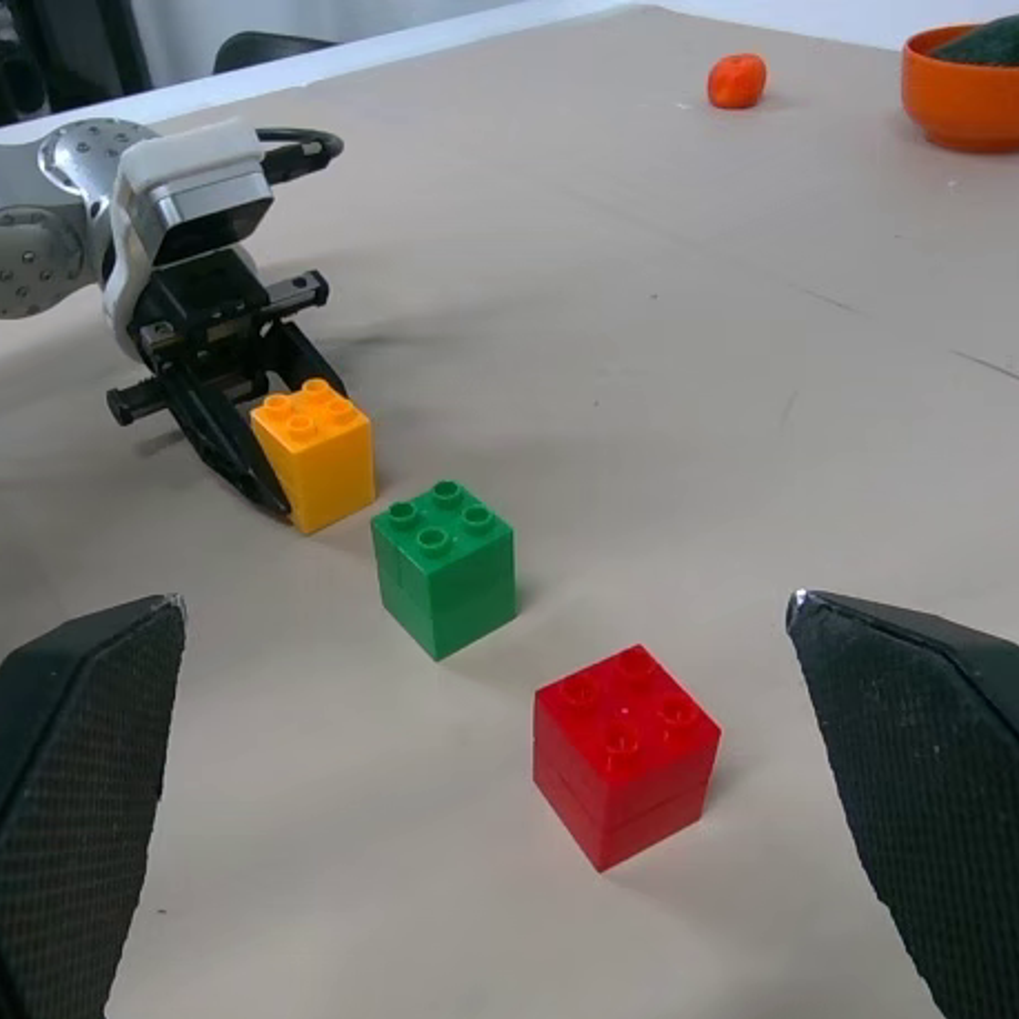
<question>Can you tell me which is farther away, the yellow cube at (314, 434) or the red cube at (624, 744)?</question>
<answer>The yellow cube, I'd say.</answer>
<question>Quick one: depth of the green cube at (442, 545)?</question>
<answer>I'd estimate 241 mm.</answer>
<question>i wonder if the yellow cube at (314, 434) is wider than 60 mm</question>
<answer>No.</answer>
